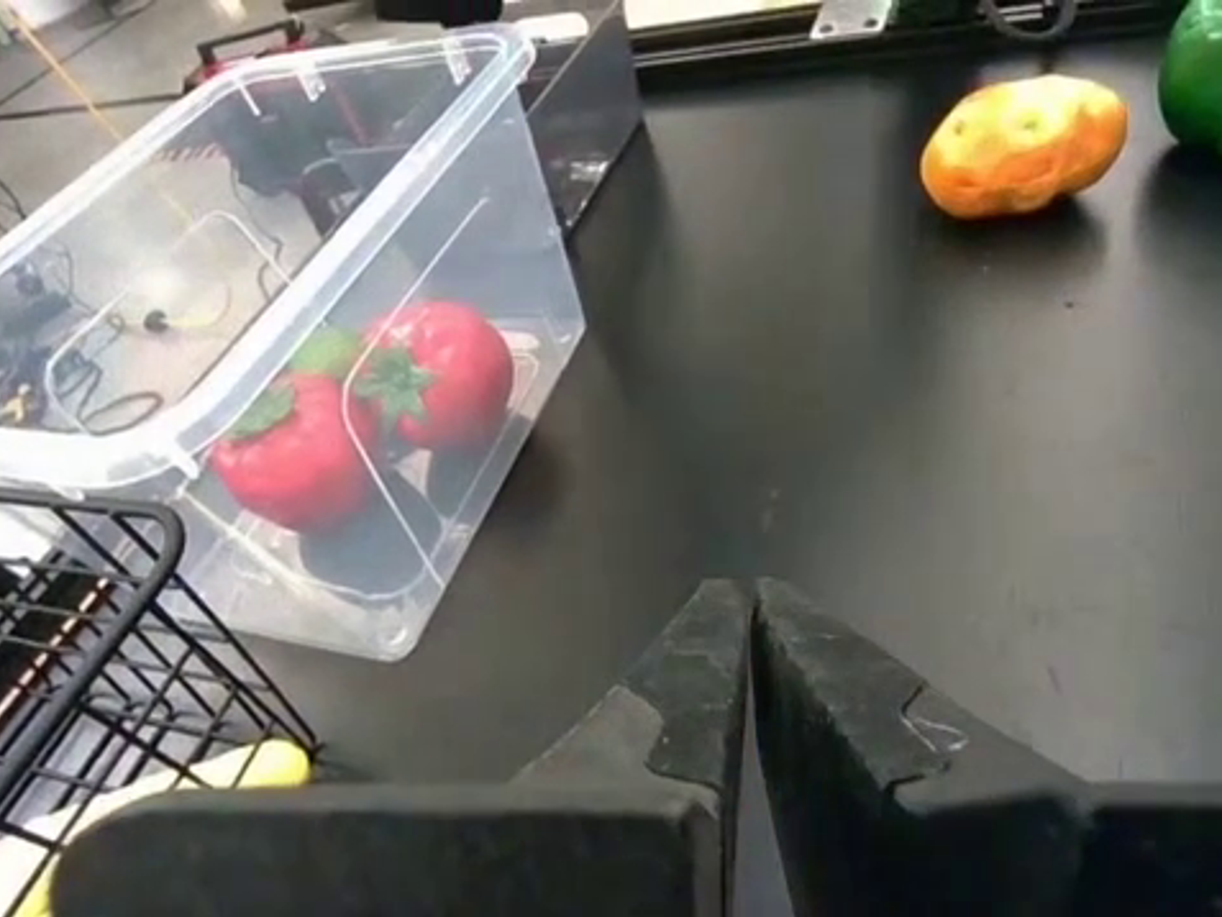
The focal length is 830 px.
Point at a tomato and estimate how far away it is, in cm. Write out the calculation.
Location: (444, 370)
Opposite edges: (436, 303), (436, 446)
Apparent span = 446 - 303 = 143 px
Real span ≈ 5.6 cm
Distance = focal length · real span / apparent span = 830 · 5.6 / 143 = 32.5 cm
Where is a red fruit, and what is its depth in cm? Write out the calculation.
Location: (290, 464)
Opposite edges: (252, 510), (363, 399)
Apparent span = √((363 - 252)² + (510 - 399)²) = 157 px
Real span ≈ 5.2 cm
Distance = focal length · real span / apparent span = 830 · 5.2 / 157 = 27.5 cm
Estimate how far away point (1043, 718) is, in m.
0.257
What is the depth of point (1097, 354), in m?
0.349
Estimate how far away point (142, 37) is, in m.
4.041
